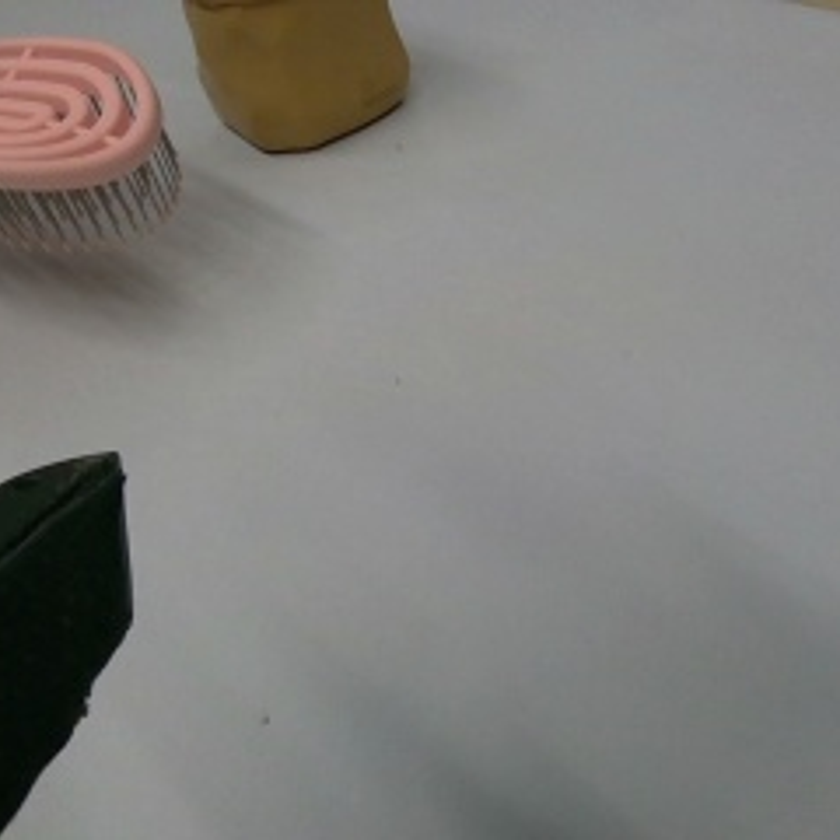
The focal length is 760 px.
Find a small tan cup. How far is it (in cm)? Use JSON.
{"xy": [302, 61], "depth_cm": 27.8}
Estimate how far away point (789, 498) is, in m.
0.176
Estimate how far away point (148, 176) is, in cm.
22.9
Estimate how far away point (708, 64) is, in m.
0.317
